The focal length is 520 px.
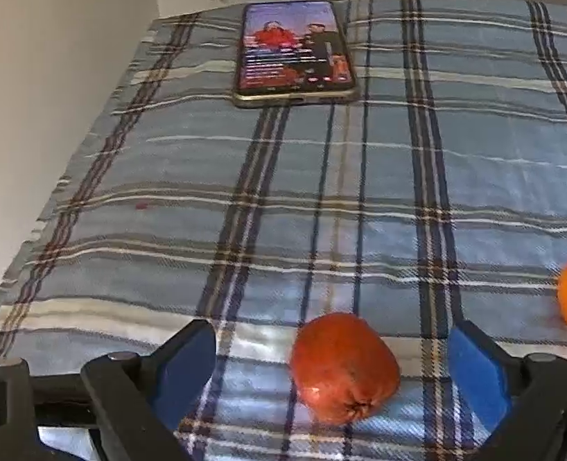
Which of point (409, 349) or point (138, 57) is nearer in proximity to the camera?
point (409, 349)

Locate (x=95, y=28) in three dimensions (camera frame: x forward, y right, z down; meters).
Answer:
(0.423, -0.174, -0.180)

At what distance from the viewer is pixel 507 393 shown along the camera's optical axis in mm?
94

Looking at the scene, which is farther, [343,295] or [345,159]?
[345,159]

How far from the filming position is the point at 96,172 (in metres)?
0.291

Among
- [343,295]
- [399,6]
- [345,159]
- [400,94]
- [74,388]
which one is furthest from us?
[399,6]

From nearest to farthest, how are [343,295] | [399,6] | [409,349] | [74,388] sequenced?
[74,388] < [409,349] < [343,295] < [399,6]

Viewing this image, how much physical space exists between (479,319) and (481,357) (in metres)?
0.088

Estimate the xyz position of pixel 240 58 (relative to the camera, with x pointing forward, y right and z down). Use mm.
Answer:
(345, -31, -118)

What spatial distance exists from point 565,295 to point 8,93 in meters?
0.384

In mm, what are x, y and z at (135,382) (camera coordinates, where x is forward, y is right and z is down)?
(96, -29, 30)

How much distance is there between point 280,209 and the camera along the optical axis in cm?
24.2

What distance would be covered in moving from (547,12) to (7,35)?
0.428m

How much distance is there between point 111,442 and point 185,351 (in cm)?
4.3

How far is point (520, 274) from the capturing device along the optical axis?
0.203 meters

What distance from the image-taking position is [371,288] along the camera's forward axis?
205 millimetres

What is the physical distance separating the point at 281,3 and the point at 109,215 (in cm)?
26.5

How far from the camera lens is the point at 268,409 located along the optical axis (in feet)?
0.553

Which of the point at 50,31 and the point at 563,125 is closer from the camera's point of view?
the point at 563,125

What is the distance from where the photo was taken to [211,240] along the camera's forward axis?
0.231 m

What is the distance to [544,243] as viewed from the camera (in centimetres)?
21.5

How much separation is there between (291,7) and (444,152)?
21.8 cm

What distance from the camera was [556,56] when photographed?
0.341m
